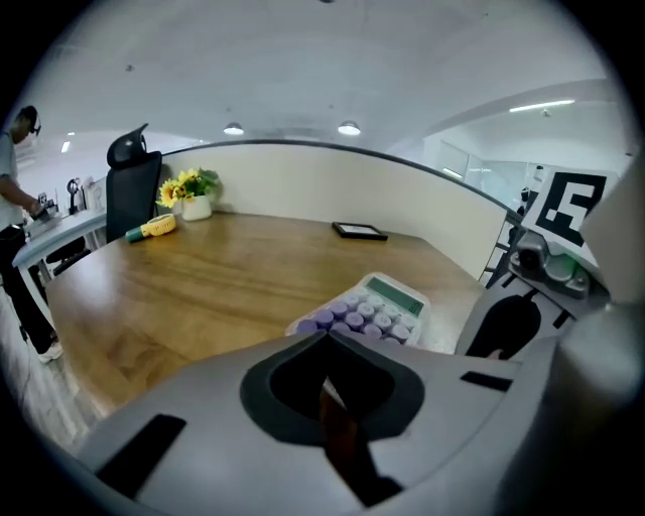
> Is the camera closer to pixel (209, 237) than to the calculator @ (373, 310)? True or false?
False.
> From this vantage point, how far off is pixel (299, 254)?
Roughly 0.30 m.
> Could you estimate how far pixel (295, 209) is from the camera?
Roughly 0.54 m.
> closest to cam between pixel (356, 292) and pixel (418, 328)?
Pixel (418, 328).
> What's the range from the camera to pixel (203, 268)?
Roughly 0.21 m.
